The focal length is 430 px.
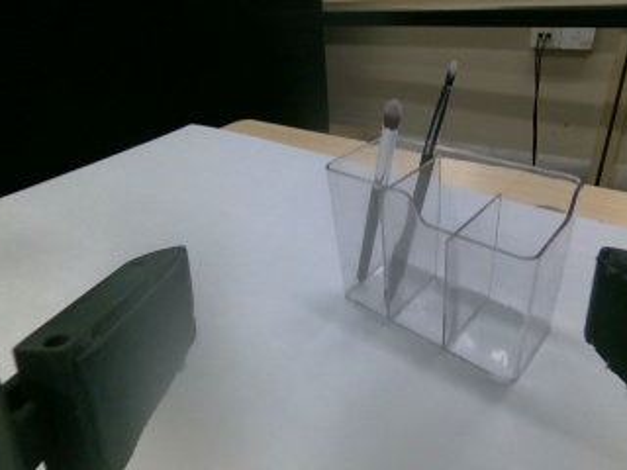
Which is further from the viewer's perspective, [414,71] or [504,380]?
[414,71]

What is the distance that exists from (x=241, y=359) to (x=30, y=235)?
30.5cm

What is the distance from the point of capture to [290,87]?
1311 mm

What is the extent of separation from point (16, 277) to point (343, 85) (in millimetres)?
1560

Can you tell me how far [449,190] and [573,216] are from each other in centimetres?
7.7

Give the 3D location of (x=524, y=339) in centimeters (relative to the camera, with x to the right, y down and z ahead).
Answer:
(10.5, 5.2, 20.4)

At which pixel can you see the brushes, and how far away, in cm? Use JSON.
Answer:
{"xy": [426, 163], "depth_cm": 24.9}

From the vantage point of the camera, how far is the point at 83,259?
395 millimetres

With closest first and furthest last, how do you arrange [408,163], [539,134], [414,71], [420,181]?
[420,181], [408,163], [539,134], [414,71]

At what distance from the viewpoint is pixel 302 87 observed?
135.2cm

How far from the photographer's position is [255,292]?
32.2 centimetres

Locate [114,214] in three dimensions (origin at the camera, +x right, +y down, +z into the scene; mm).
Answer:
(-206, -22, 463)

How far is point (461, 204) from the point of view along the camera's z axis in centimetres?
25.7

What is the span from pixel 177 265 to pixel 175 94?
1.037 m

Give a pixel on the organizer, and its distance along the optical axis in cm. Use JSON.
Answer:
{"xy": [457, 265], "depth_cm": 20.7}

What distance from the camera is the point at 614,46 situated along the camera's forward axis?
1.120 metres

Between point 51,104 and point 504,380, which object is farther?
point 51,104

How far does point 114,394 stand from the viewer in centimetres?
6.7

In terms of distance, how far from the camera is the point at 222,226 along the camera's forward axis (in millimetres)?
412
